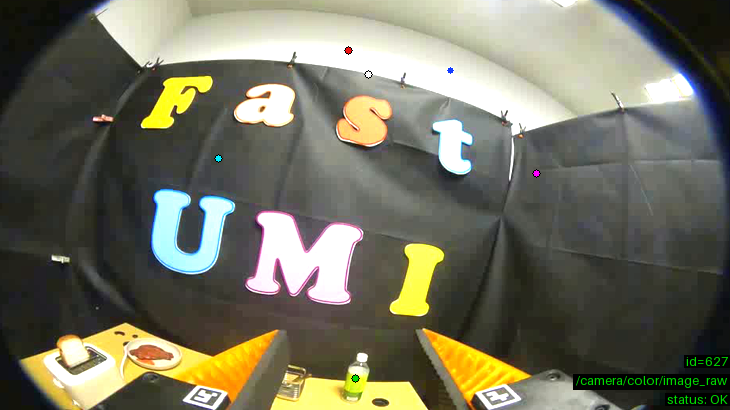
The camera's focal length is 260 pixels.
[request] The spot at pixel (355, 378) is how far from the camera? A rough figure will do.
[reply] Approx. 0.54 metres.
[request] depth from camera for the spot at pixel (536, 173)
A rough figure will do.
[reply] Approx. 0.92 metres.
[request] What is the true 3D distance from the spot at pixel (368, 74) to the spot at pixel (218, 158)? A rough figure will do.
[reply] Approx. 0.74 metres.
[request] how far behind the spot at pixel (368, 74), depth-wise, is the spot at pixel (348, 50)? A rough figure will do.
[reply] Approx. 0.35 metres.
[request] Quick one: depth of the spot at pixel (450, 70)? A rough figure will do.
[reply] Approx. 1.58 metres.
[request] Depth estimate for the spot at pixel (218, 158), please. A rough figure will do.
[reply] Approx. 0.81 metres.
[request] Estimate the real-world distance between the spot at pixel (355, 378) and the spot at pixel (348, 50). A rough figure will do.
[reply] Approx. 1.85 metres.
